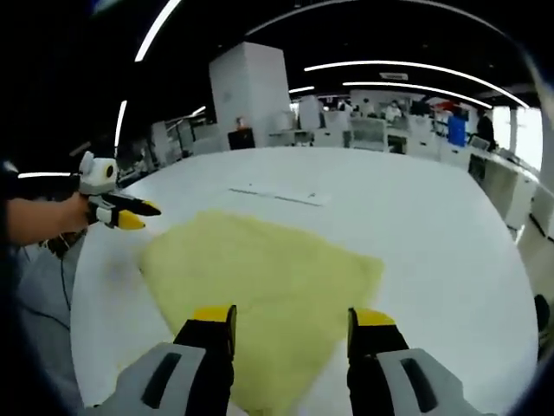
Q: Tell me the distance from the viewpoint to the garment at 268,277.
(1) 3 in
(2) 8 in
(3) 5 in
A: (2) 8 in
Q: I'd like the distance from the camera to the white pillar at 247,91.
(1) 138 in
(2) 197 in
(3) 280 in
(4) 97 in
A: (4) 97 in
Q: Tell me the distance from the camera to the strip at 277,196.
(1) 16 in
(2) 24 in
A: (1) 16 in
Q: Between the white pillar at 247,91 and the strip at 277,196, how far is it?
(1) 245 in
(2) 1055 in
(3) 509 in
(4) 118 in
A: (4) 118 in
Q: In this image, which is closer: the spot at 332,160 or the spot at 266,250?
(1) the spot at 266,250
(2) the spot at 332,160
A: (1) the spot at 266,250
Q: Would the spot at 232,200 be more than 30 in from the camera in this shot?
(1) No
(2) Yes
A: (1) No
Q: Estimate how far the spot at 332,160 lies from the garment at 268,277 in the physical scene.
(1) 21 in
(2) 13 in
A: (1) 21 in
